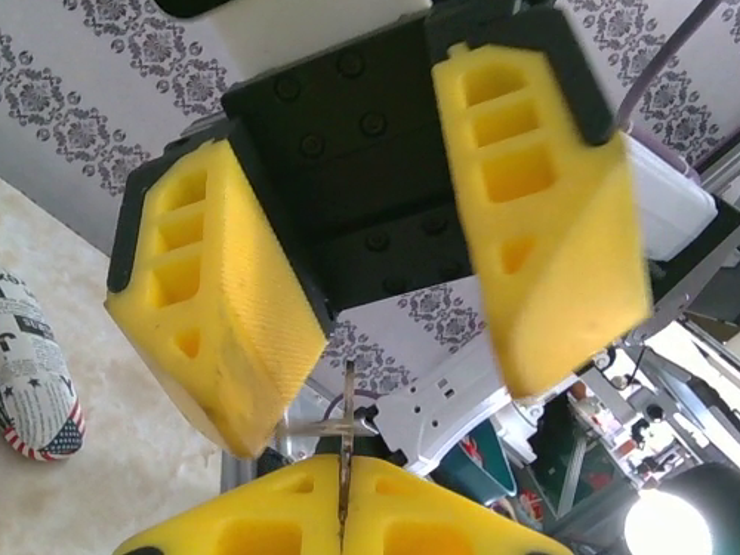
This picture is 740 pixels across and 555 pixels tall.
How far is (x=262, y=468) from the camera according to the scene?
589 mm

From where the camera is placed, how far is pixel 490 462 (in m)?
1.049

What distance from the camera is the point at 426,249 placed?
158mm

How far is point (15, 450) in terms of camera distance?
37.4cm

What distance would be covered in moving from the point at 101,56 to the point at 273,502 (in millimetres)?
656

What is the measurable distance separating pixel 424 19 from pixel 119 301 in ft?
0.283

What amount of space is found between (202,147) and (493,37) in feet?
0.214

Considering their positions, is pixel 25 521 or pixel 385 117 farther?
pixel 25 521

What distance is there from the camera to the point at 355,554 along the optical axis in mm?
64

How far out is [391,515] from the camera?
7.3 cm

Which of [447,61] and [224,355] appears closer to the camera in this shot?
[224,355]

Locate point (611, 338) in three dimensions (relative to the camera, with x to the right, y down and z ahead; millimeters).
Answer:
(38, 9, 93)

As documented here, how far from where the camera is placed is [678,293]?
42.4 cm

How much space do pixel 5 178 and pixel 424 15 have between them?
2.194 feet

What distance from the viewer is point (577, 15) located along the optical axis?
691 mm

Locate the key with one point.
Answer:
(345, 453)

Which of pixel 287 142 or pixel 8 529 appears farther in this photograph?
pixel 8 529

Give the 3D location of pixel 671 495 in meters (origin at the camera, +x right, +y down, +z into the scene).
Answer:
(0.548, 0.397, 1.083)
